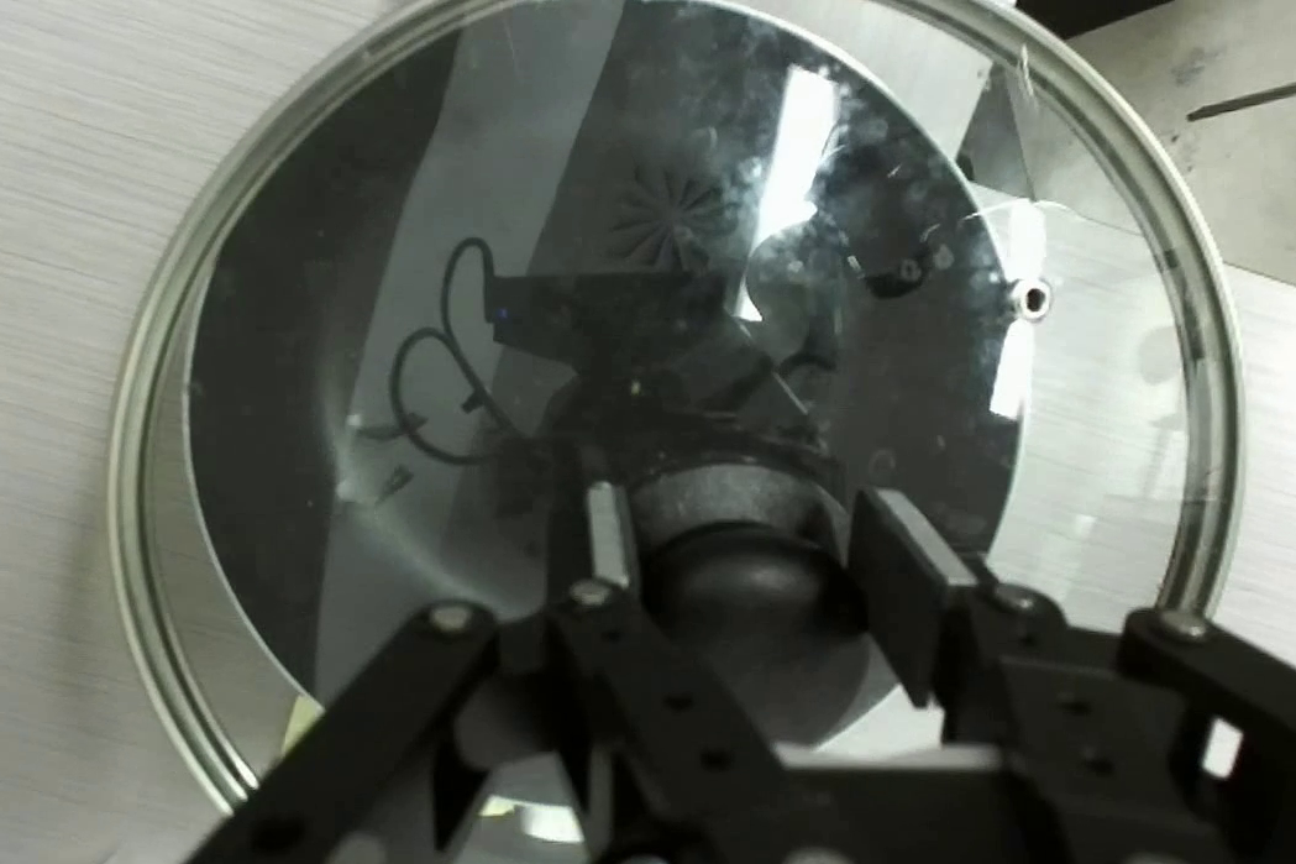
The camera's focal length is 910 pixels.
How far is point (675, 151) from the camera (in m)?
0.201
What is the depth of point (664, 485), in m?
0.176
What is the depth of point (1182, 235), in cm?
20.4
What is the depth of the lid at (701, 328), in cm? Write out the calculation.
True size ≈ 24.9 cm
Edge pixels: (113, 446), (1203, 229)
Apparent size = √((1203 − 113)² + (446 − 229)²) = 1111 px
Depth = focal length × true size ÷ apparent size = 910 × 24.9 ÷ 1111 = 20.4 cm
